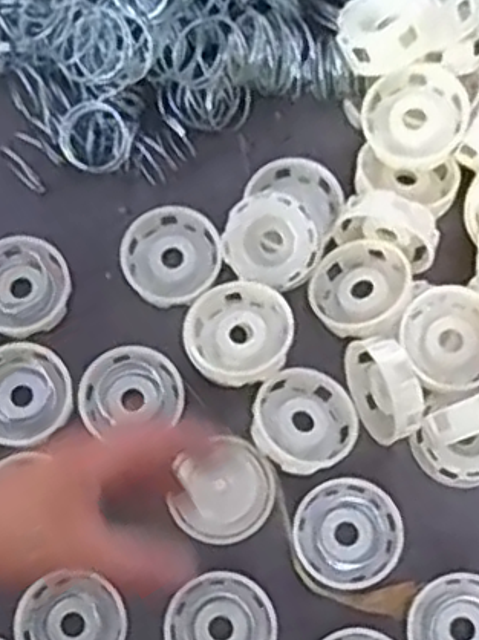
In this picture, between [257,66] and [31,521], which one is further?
[257,66]

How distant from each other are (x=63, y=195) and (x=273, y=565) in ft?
0.890

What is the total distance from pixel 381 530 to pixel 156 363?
16.5 cm

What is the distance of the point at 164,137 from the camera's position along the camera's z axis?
1.929 feet

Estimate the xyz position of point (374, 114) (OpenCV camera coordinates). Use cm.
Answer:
(8.2, -12.4, 55.8)

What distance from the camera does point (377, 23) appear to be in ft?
1.756

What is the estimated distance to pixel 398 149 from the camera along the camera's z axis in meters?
0.545

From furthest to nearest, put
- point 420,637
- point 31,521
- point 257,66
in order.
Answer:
point 257,66
point 420,637
point 31,521

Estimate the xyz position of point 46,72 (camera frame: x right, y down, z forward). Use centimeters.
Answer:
(-12.3, -15.6, 58.3)

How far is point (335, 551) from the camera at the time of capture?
50.2 centimetres

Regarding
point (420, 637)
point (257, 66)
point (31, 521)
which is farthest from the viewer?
point (257, 66)

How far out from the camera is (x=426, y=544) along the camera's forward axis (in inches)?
19.86

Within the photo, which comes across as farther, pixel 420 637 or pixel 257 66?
pixel 257 66

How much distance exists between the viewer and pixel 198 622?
1.615ft

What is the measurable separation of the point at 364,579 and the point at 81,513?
0.192 metres

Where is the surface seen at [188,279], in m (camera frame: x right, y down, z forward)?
(-0.031, -0.024, 0.554)

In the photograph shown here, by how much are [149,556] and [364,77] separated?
0.310 m

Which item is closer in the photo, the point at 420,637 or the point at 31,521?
the point at 31,521

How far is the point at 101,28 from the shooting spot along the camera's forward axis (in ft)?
1.776

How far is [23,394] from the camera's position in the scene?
53.4 centimetres

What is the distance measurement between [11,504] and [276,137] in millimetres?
321

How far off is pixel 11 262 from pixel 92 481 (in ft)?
0.706

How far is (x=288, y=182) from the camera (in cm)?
57.9
